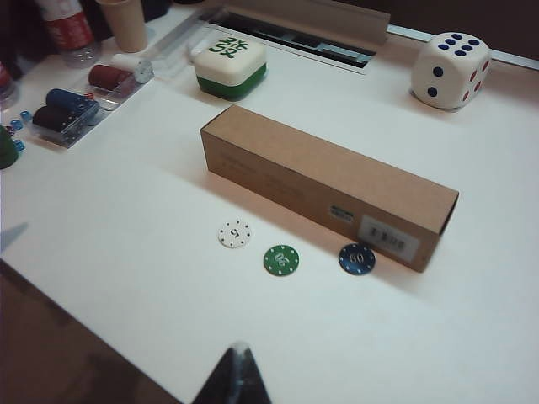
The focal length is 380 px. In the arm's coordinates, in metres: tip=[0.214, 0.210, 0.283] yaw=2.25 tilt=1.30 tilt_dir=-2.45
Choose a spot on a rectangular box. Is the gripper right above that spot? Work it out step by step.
Rectangular box: pixel (329, 183)
Where the gripper would land: below the image
Gap right in the image ≈ 0.055 m
Gap up in the image ≈ 0.248 m
Image right, in the arm's axes = (cos(yaw), sin(yaw)) = (cos(2.25), sin(2.25)) = (-0.628, 0.778)
Image up, in the arm's axes = (-sin(yaw), cos(yaw)) = (-0.778, -0.628)
Move = gap right · image right + gap up · image up = 0.055 · (-0.628, 0.778) + 0.248 · (-0.778, -0.628) = (-0.227, -0.113) m
Goal = tip + move = (0.214, 0.210) + (-0.227, -0.113) = (-0.013, 0.097) m
Length of the move = √((-0.227)² + (-0.113)²) = 0.254 m
Lined up (within 0.02 m)? 0.254 ≥ 0.02, so no
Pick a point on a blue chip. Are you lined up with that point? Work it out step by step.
Blue chip: pixel (356, 259)
Where the gripper would land: below the image
Gap right in the image ≈ 0.084 m
Gap up in the image ≈ 0.200 m
Image right, in the arm's axes = (cos(yaw), sin(yaw)) = (cos(2.25), sin(2.25)) = (-0.628, 0.778)
Image up, in the arm's axes = (-sin(yaw), cos(yaw)) = (-0.778, -0.628)
Move = gap right · image right + gap up · image up = 0.084 · (-0.628, 0.778) + 0.200 · (-0.778, -0.628) = (-0.208, -0.060) m
Goal = tip + move = (0.214, 0.210) + (-0.208, -0.060) = (0.006, 0.150) m
Length of the move = √((-0.208)² + (-0.060)²) = 0.216 m
Lined up (within 0.02 m)? 0.216 ≥ 0.02, so no
